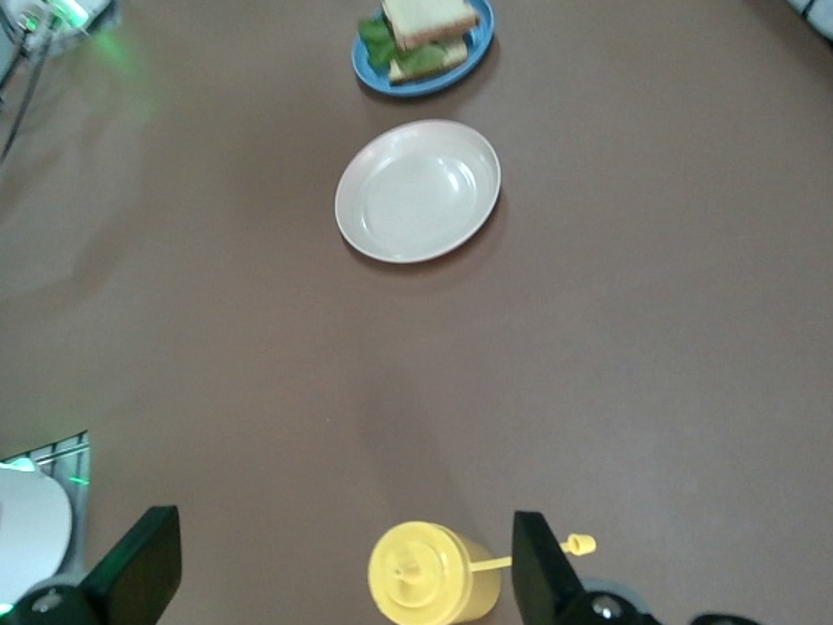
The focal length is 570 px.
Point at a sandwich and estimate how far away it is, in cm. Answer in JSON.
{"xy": [426, 6], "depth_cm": 76.3}
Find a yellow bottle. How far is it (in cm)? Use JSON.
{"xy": [429, 574], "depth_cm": 32.9}
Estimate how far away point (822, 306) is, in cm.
49.4
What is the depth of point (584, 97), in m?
0.677
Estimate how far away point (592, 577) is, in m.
0.458
